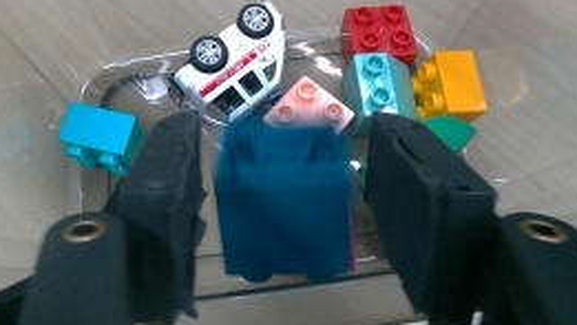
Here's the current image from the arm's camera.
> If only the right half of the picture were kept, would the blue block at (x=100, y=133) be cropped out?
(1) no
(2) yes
2
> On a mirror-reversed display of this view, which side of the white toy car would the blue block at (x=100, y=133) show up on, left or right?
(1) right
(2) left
1
